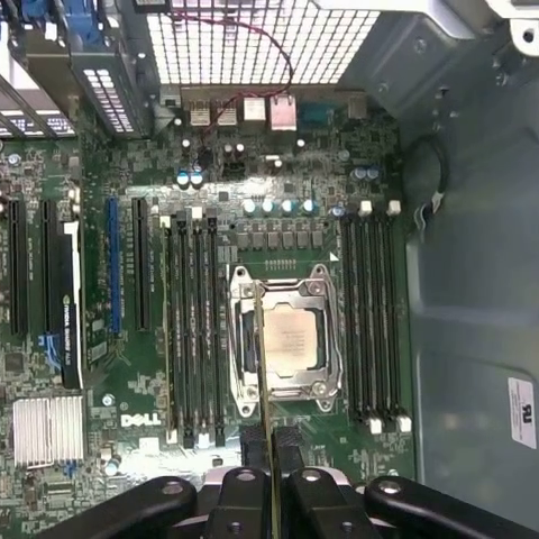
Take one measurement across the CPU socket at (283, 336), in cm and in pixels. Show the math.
Real span ≈ 8.3 cm
Opposite edges: (281, 279), (287, 400)
Span in the image = √((287 − 281)² + (400 − 279)²) = 121 px
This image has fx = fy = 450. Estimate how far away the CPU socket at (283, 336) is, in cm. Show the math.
Distance = focal length × real span ÷ span in the image = 450 × 8.3 ÷ 121 = 30.9 cm
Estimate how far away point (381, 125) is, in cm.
32.2
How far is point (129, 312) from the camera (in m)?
0.302
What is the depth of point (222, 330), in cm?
30.6
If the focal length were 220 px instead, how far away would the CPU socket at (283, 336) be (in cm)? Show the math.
Distance = focal length × real span ÷ span in the image = 220 × 8.3 ÷ 121 = 15.1 cm
